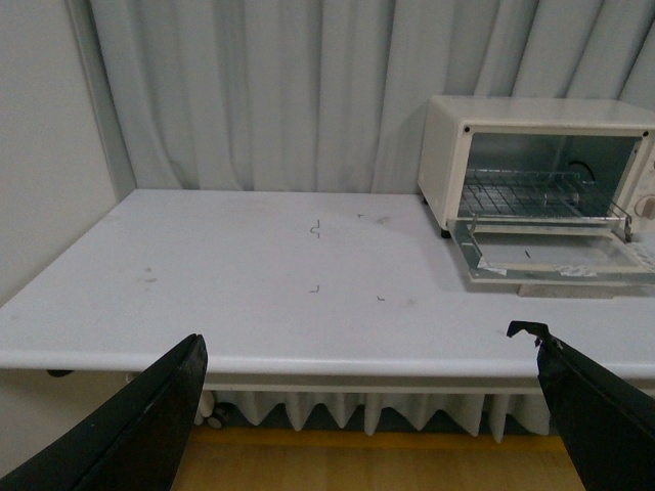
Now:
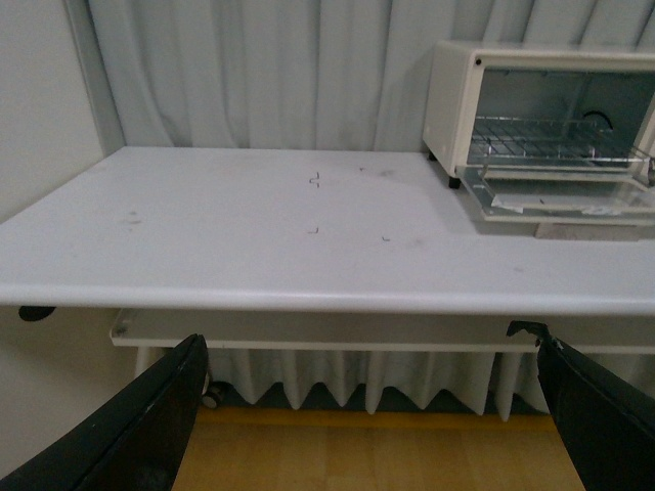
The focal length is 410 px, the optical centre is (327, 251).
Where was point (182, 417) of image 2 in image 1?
on the gripper
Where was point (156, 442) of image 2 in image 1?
on the gripper
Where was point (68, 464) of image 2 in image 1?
on the gripper
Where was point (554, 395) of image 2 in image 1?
on the gripper
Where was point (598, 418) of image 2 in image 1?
on the gripper
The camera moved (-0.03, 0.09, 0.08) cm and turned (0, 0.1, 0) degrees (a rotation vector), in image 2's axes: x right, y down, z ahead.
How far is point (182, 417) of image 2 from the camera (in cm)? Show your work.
Same point in image 1: it moves with the camera, so can't triangulate
Depth ≈ 8.7 cm
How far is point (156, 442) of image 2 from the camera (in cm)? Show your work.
Same point in image 1: it moves with the camera, so can't triangulate
Depth ≈ 7.7 cm
